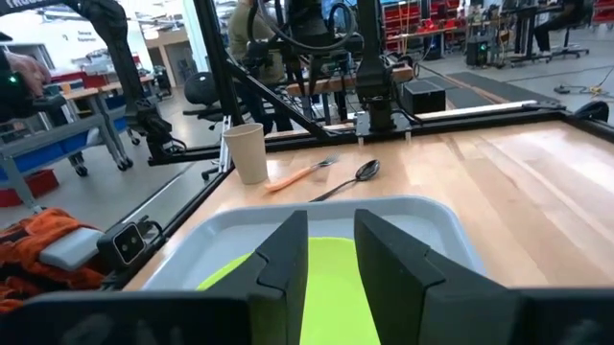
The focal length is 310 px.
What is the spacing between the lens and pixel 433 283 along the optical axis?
0.061 metres

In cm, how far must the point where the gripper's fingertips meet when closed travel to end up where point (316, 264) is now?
24.9

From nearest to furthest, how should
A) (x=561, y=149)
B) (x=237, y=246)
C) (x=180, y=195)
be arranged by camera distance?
1. (x=237, y=246)
2. (x=561, y=149)
3. (x=180, y=195)

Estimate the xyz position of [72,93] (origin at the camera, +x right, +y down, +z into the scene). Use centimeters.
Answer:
(-244.0, -83.2, 323.0)

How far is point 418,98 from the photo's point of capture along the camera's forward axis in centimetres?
226.6

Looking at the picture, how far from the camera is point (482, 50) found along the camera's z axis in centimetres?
491.9

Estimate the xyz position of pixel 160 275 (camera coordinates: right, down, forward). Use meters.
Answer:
(-0.168, 0.119, 0.359)

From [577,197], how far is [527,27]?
574.7cm

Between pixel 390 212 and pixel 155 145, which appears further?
pixel 155 145

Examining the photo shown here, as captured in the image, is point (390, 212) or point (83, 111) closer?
point (390, 212)

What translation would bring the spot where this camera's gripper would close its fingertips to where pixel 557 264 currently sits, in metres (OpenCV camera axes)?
(0.235, 0.070, 0.191)

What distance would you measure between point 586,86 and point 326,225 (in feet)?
14.038

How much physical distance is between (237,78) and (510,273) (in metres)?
0.669

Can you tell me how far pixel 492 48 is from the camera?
4.912m

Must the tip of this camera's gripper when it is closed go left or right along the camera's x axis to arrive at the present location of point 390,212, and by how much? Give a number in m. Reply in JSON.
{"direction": "right", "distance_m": 0.106}

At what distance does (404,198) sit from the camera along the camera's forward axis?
42.5 cm

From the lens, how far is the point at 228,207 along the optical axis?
551 mm

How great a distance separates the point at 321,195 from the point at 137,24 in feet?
16.975

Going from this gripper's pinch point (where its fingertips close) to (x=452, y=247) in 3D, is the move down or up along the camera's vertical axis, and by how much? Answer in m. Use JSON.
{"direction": "down", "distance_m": 0.062}

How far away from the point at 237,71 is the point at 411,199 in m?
0.528

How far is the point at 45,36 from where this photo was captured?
12.407ft

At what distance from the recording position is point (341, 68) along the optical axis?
81.95 inches

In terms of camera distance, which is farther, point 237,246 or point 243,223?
point 243,223

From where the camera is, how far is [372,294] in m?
0.089

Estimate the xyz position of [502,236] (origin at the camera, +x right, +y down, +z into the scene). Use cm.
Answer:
(22.4, 7.2, 35.3)

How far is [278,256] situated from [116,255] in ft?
1.350

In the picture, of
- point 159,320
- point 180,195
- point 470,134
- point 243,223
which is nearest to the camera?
point 159,320
